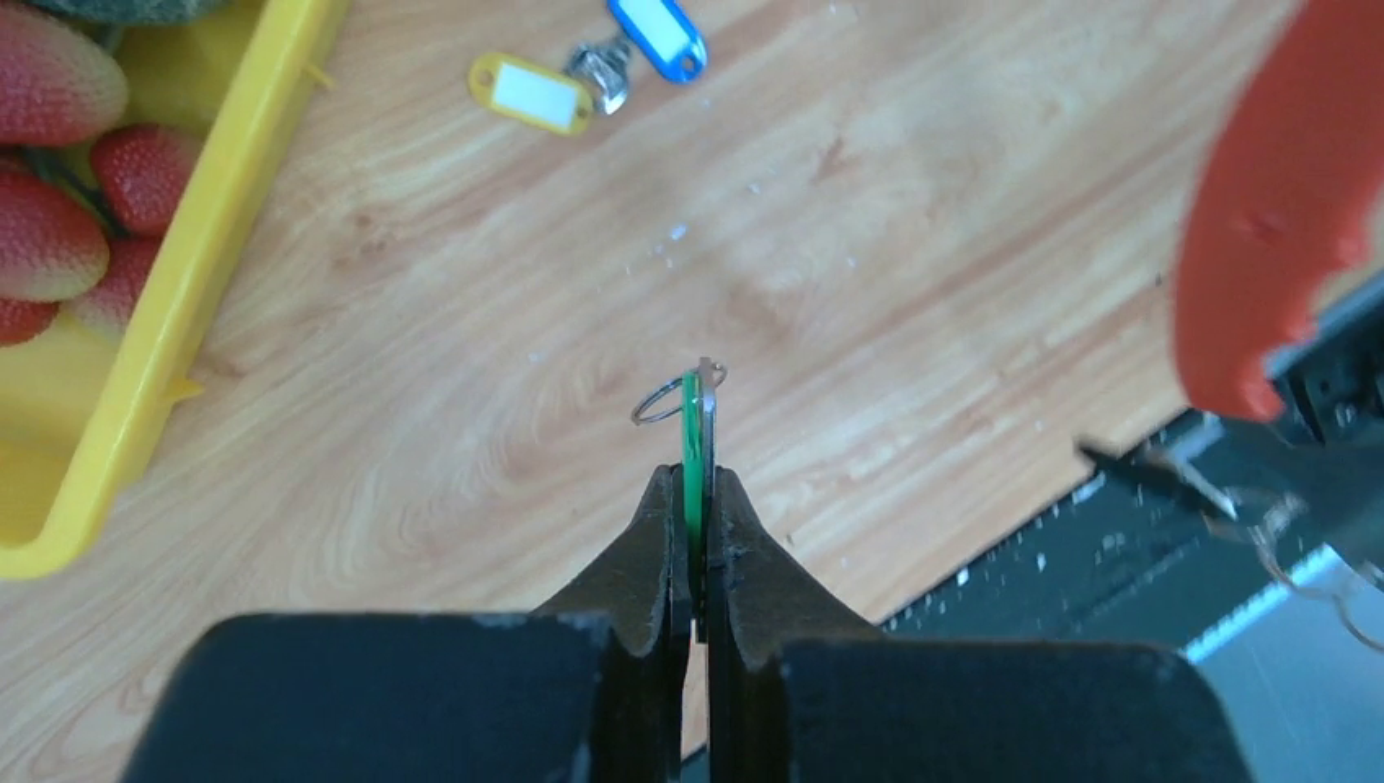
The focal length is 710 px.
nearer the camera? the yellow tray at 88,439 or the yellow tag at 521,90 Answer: The yellow tray
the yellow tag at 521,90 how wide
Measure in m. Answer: 0.021 m
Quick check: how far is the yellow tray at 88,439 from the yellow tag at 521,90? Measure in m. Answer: 0.188 m
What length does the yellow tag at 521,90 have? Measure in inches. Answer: 1.9 in
